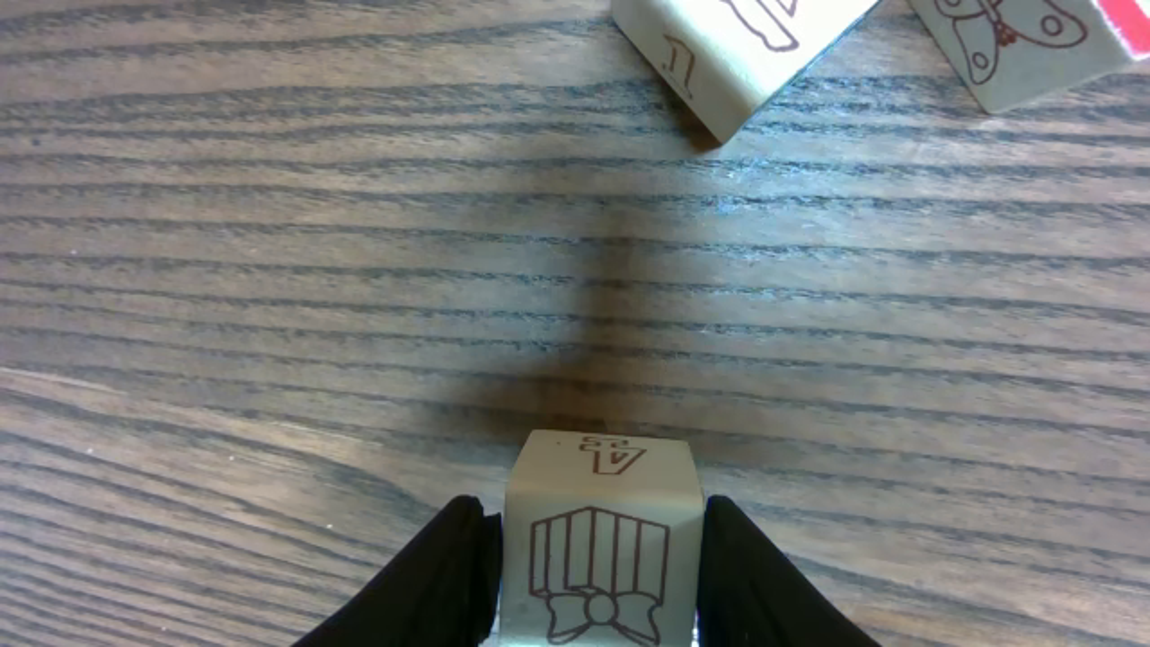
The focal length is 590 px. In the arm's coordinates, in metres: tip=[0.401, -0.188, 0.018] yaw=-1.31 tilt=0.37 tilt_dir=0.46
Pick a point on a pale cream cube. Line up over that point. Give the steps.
Pale cream cube: pixel (599, 529)
Where the gripper would land: (570, 531)
Offset right in the image ≈ 0.004 m
Offset up in the image ≈ 0.005 m
Image right, in the arm's axes = (cos(yaw), sin(yaw)) = (cos(-1.31), sin(-1.31)) = (0.258, -0.966)
Image up, in the arm's axes = (-sin(yaw), cos(yaw)) = (0.966, 0.258)
Move = offset right × image right + offset up × image up = 0.004 × (0.258, -0.966) + 0.005 × (0.966, 0.258) = (0.006, -0.003) m
Goal = tip + move = (0.401, -0.188) + (0.006, -0.003) = (0.407, -0.191) m
Distance to move = √(0.006² + (-0.003)²) = 0.007 m
Lined up to begin with (within 0.02 m)? 0.007 < 0.02, so yes
